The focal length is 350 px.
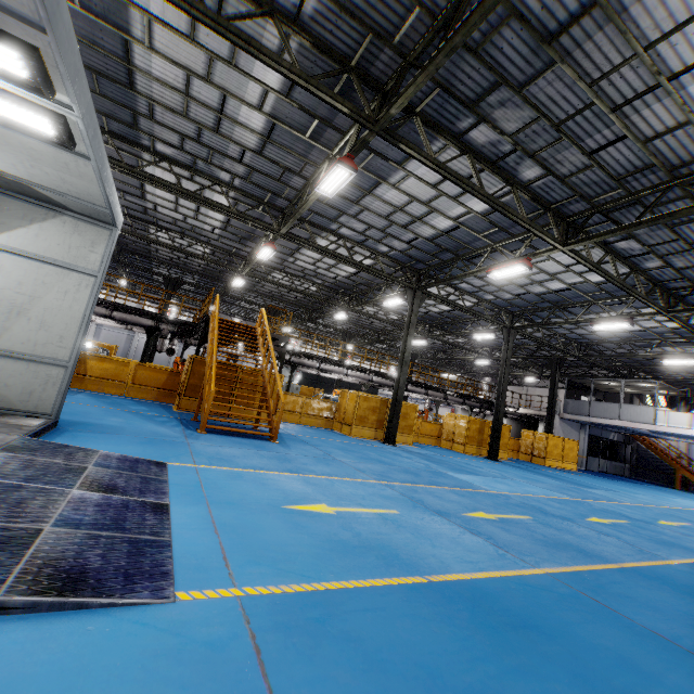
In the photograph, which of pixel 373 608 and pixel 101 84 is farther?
pixel 101 84

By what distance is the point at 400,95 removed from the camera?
7359 millimetres

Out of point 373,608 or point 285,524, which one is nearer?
point 373,608

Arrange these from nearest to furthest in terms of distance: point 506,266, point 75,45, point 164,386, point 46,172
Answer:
point 75,45 < point 46,172 < point 506,266 < point 164,386

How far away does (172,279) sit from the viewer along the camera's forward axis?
87.2 feet

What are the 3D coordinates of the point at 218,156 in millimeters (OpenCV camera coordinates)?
(-4580, -6783, 12367)

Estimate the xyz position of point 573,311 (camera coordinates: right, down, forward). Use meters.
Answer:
(12.95, -2.02, 19.88)

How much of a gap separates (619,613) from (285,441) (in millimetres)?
8862

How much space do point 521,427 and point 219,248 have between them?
34.7m

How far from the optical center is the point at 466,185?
9.50 meters

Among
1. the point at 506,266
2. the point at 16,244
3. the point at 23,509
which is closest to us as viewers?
the point at 23,509

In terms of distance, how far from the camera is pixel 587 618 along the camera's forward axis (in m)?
3.53

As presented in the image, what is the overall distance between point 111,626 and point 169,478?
327 centimetres

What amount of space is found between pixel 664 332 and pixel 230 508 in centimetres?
2551

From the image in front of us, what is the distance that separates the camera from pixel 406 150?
8648 mm

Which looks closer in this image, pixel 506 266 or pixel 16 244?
pixel 16 244

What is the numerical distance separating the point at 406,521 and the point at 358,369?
20.1 meters

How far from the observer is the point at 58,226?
6.81 meters

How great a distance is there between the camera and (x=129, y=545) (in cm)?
305

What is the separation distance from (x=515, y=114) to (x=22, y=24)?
30.2 ft

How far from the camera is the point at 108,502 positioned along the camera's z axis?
149 inches

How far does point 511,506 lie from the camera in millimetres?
8234

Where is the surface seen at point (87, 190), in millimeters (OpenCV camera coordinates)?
(-4426, -2671, 5914)
